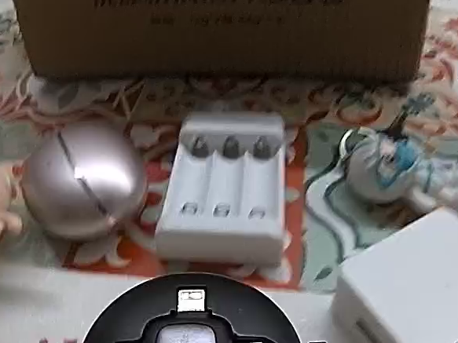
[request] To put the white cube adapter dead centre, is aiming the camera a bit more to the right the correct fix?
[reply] yes
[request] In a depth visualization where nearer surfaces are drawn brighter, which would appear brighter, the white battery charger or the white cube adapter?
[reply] the white cube adapter
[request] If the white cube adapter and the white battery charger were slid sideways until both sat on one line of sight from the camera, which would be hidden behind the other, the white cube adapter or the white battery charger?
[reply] the white battery charger
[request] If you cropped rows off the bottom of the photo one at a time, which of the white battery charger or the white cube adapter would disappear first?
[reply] the white cube adapter
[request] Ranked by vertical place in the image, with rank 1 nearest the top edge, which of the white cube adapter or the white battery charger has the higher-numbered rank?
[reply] the white cube adapter
